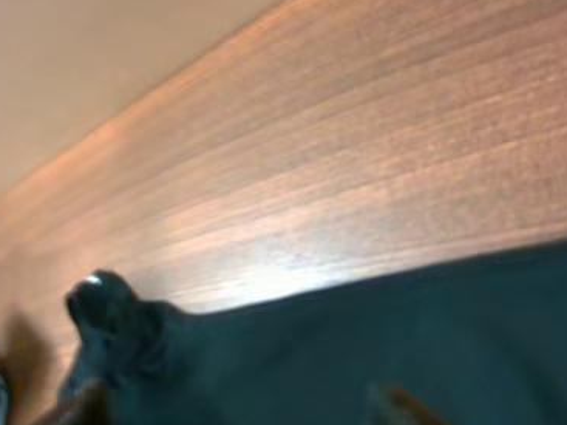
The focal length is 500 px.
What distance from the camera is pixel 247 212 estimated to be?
1.181 feet

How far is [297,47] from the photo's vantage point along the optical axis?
360mm

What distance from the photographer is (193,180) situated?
1.346 feet

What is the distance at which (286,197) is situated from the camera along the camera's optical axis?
13.30 inches

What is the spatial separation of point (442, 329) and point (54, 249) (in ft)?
1.522

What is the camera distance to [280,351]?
315 mm

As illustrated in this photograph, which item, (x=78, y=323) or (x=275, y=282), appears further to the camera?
(x=78, y=323)

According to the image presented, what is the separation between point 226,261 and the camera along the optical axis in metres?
0.365

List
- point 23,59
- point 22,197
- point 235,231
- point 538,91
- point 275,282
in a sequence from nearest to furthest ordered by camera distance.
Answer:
point 538,91 → point 275,282 → point 235,231 → point 23,59 → point 22,197

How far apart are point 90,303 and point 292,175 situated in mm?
223

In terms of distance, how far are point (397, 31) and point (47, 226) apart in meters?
0.471

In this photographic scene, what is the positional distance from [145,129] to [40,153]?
0.210 metres

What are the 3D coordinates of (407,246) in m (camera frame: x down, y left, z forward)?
(0.018, -0.065, 0.273)

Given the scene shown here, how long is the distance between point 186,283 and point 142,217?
9.5 cm

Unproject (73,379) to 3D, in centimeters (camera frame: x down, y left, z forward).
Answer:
(16.2, 20.5, 47.0)

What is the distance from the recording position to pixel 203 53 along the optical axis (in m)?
0.435

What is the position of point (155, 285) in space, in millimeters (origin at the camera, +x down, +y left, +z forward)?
(61, 109, 417)

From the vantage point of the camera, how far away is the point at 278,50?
37.2cm

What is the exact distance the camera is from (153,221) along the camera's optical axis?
0.437 m

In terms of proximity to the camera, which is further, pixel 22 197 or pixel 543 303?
pixel 22 197

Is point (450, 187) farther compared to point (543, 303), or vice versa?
point (450, 187)

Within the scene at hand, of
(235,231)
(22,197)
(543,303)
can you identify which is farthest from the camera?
(22,197)

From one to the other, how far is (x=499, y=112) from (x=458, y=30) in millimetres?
56
